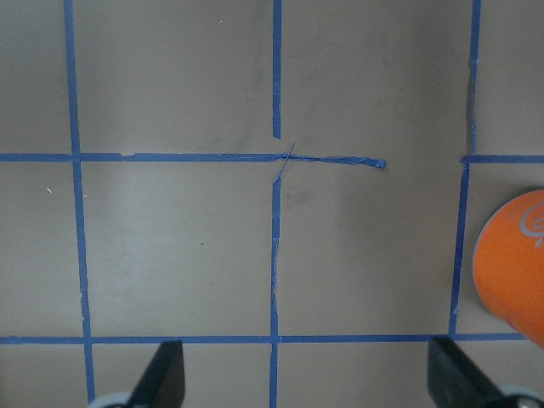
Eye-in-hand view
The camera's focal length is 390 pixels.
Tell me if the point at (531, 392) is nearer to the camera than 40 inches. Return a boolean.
true
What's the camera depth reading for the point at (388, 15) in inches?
18.4 inches
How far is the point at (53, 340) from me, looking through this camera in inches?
20.5 inches
